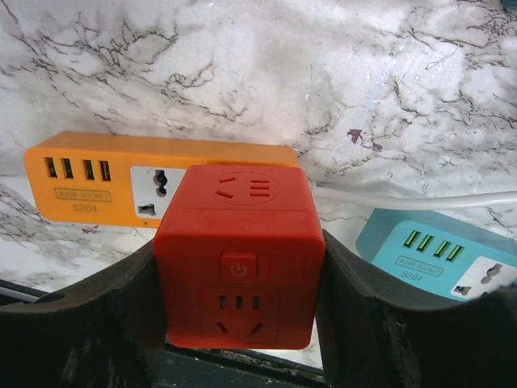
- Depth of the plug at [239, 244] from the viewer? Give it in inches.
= 4.2
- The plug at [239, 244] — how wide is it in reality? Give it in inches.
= 2.3
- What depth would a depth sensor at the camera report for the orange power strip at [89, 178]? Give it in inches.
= 7.2
